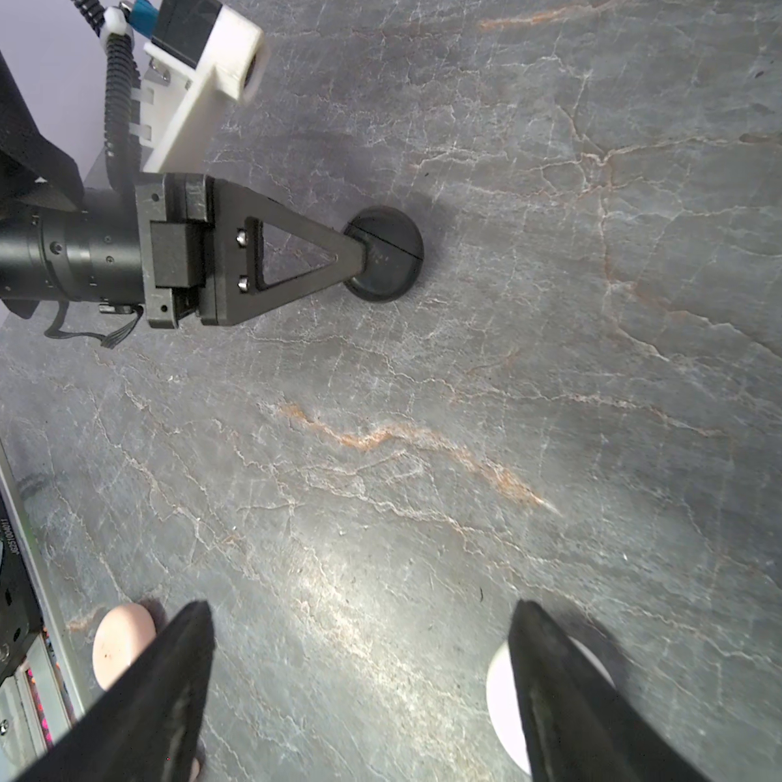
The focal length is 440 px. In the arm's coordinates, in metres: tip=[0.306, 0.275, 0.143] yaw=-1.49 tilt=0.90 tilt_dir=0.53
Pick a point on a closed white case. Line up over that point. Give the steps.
Closed white case: at (503, 698)
Spot straight below the gripper: (492, 573)
Error right in the picture ≈ 0.004 m
Error up in the picture ≈ -0.041 m
Picture right, in the arm's axes = (cos(yaw), sin(yaw)) = (cos(-1.49), sin(-1.49)) = (0.081, -0.997)
Picture up, in the arm's axes = (-sin(yaw), cos(yaw)) = (0.997, 0.081)
Move = error right × picture right + error up × picture up = 0.004 × (0.081, -0.997) + (-0.041) × (0.997, 0.081) = (-0.041, -0.007) m
New position = tip + move = (0.306, 0.275) + (-0.041, -0.007) = (0.265, 0.268) m
Length of the move = √((-0.041)² + (-0.007)²) = 0.042 m
Lined up to begin with (within 0.02 m)? 0.042 ≥ 0.02, so no
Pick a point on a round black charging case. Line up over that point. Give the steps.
Round black charging case: at (384, 255)
Spot straight below the gripper: (492, 573)
Error right in the picture ≈ -0.041 m
Error up in the picture ≈ 0.160 m
Picture right, in the arm's axes = (cos(yaw), sin(yaw)) = (cos(-1.49), sin(-1.49)) = (0.081, -0.997)
Picture up, in the arm's axes = (-sin(yaw), cos(yaw)) = (0.997, 0.081)
Move = error right × picture right + error up × picture up = -0.041 × (0.081, -0.997) + 0.160 × (0.997, 0.081) = (0.156, 0.054) m
New position = tip + move = (0.306, 0.275) + (0.156, 0.054) = (0.462, 0.329) m
Length of the move = √(0.156² + 0.054²) = 0.165 m
Lined up to begin with (within 0.02 m)? 0.165 ≥ 0.02, so no
